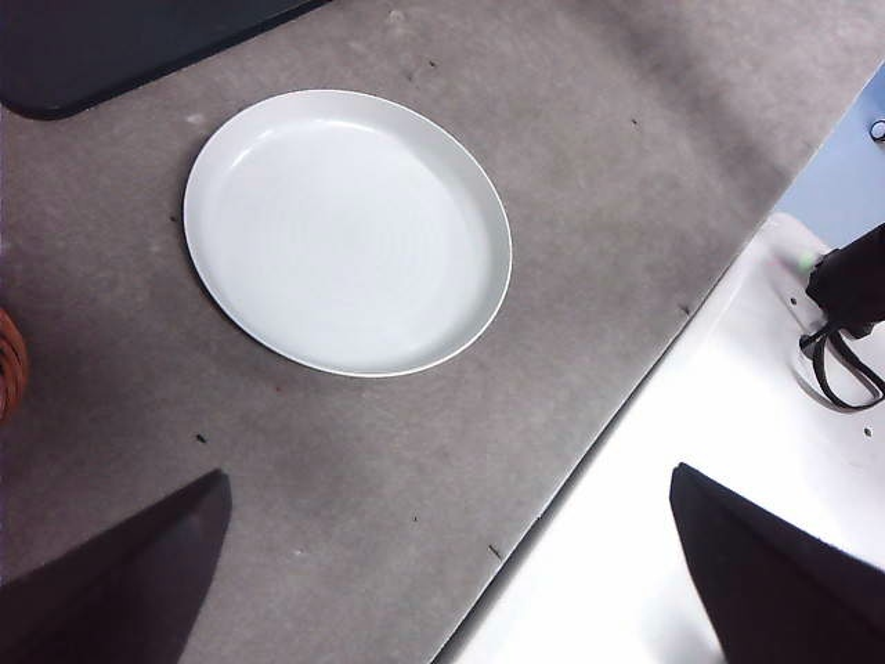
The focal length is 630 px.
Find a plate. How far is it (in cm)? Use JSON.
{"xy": [347, 228], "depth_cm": 37.1}
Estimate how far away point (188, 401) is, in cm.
30.9
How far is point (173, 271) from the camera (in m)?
0.331
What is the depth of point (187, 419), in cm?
30.5
